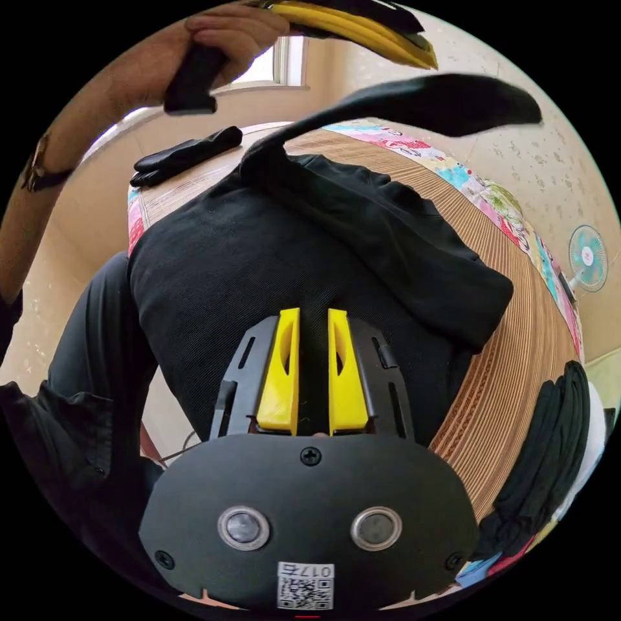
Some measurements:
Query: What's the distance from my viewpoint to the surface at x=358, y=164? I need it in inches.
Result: Depth: 16.8 inches.
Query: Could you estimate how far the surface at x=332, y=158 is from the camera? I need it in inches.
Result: Roughly 17.2 inches from the viewpoint.
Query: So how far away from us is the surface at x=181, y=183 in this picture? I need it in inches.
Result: Maybe 13.7 inches.
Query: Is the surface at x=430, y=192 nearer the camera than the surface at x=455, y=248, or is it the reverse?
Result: Closer: the surface at x=455, y=248
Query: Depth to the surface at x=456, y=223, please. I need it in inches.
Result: It's about 14.0 inches away.
